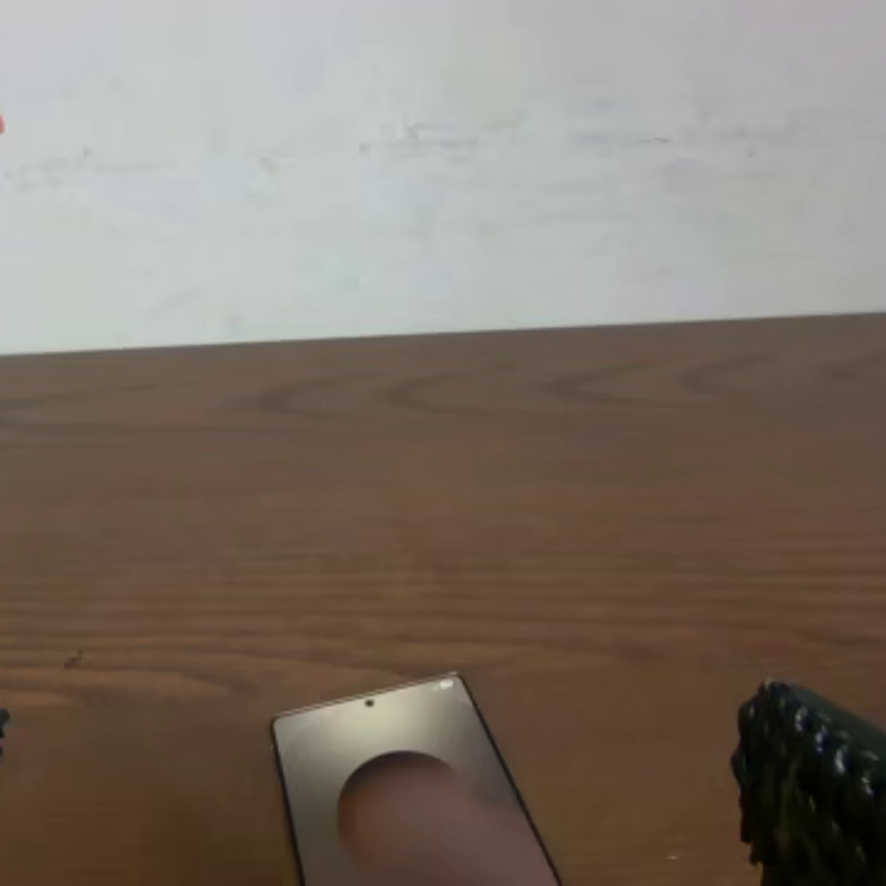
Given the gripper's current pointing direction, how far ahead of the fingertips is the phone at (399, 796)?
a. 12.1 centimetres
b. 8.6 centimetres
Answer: a.
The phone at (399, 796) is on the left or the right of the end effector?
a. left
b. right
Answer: b.
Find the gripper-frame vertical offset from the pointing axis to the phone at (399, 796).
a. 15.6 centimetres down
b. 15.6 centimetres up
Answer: a.
